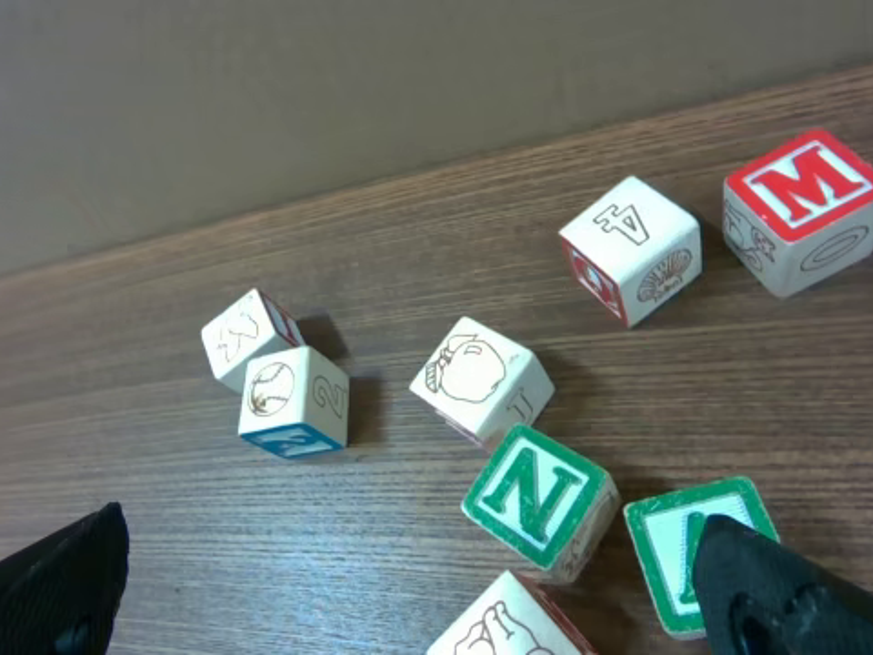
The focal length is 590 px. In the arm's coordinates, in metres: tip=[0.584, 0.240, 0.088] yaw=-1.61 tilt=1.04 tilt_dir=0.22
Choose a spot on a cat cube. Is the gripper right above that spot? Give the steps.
Cat cube: pixel (293, 415)
Going straight down, the gripper lands at: (513, 595)
Error right in the image ≈ -0.072 m
Error up in the image ≈ 0.059 m
Image right, in the arm's axes = (cos(yaw), sin(yaw)) = (cos(-1.61), sin(-1.61)) = (-0.039, -0.999)
Image up, in the arm's axes = (-sin(yaw), cos(yaw)) = (0.999, -0.039)
Move = error right * image right + error up * image up = -0.072 * (-0.039, -0.999) + 0.059 * (0.999, -0.039) = (0.062, 0.070) m
Goal = tip + move = (0.584, 0.240) + (0.062, 0.070) = (0.646, 0.310) m
Distance to move = sqrt(0.062^2 + 0.070^2) = 0.094 m
Lined up (within 0.02 m)? 0.094 >= 0.02, so no
